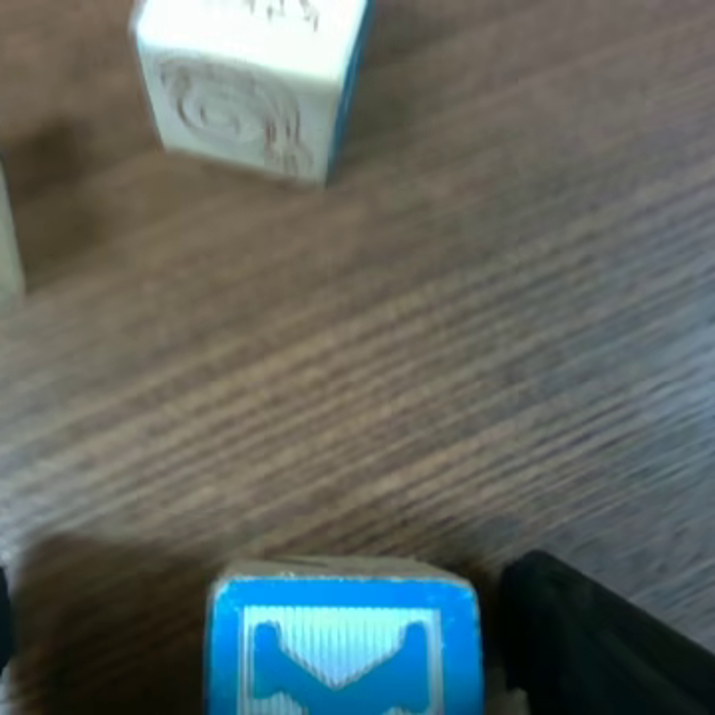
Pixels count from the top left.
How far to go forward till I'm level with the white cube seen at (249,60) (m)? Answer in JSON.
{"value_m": 0.03}
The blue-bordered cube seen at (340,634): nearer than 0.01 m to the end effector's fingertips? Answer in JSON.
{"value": false}
